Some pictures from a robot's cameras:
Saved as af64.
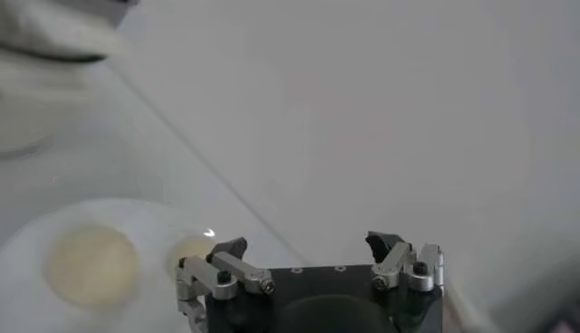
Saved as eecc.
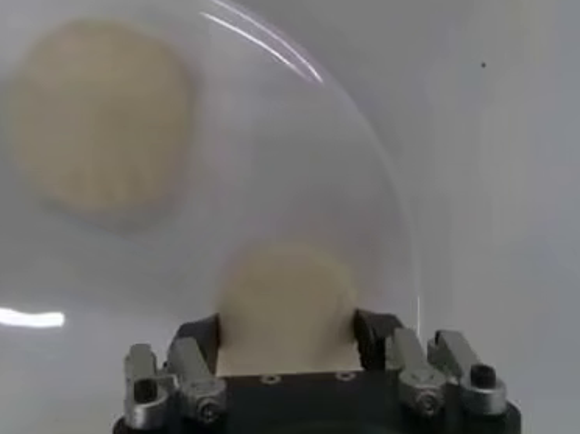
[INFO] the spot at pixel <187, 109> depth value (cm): 24.4
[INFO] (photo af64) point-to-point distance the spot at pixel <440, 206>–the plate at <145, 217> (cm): 53.2
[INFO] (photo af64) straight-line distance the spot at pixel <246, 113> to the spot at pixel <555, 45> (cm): 56.7
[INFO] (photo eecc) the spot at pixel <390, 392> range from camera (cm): 15.7
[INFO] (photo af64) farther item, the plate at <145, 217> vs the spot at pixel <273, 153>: spot at pixel <273, 153>
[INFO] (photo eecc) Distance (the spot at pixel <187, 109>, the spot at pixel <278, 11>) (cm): 7.7
